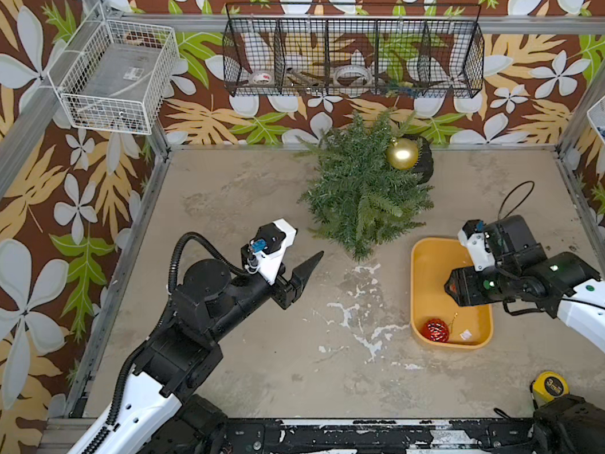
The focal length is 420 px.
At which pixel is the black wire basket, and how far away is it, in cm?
(407, 50), 99.1 cm
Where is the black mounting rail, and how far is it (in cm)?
(497, 441), 75.7 cm
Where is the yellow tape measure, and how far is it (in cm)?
(546, 385), 80.2 cm
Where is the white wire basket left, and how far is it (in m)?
(114, 75), 0.870 m
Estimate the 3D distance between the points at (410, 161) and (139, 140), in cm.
79.8
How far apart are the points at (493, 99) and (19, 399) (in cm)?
121.2
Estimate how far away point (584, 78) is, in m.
1.088
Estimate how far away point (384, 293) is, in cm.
94.8
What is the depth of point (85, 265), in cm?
90.4
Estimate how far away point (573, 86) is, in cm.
110.7
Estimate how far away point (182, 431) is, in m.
0.632
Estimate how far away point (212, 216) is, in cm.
108.0
